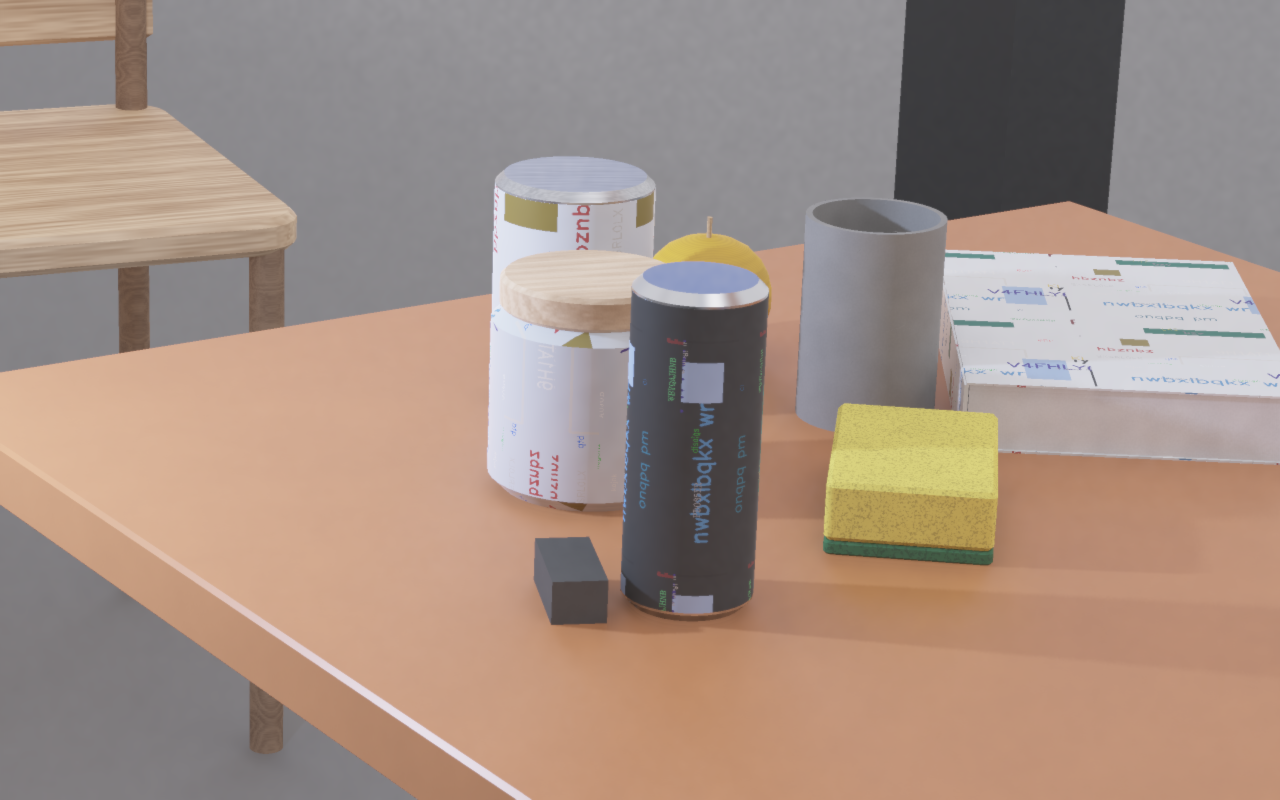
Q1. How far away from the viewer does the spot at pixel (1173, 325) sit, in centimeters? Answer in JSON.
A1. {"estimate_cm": 157}

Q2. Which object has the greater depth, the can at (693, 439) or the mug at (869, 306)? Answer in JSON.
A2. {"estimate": "mug"}

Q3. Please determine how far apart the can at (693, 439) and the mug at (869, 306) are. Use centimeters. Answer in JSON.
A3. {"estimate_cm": 25}

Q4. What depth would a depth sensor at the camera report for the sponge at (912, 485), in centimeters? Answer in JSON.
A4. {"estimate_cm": 134}

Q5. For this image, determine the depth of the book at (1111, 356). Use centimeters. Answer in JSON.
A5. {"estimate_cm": 152}

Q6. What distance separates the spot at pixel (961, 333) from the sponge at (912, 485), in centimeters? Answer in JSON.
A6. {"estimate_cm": 22}

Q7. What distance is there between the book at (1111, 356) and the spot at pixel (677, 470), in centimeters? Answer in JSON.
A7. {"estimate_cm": 34}

